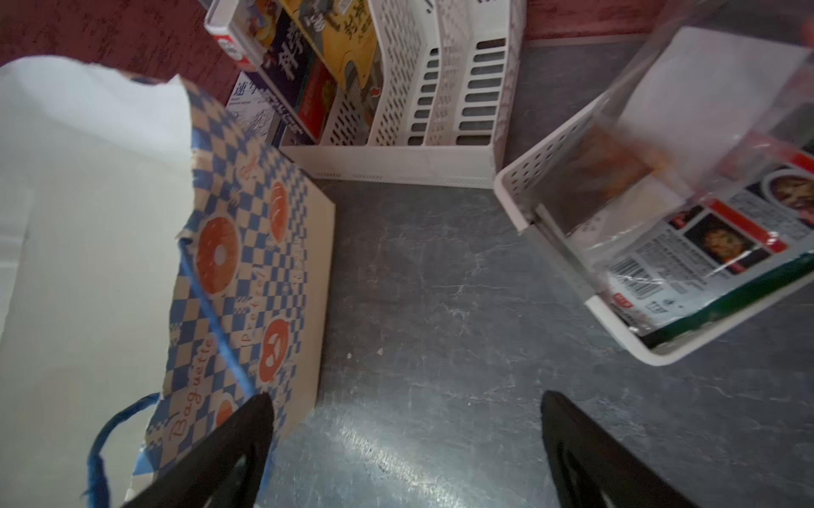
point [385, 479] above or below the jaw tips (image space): Below
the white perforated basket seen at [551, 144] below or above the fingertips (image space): Above
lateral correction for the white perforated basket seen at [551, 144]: Right
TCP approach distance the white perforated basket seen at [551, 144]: 0.265 m
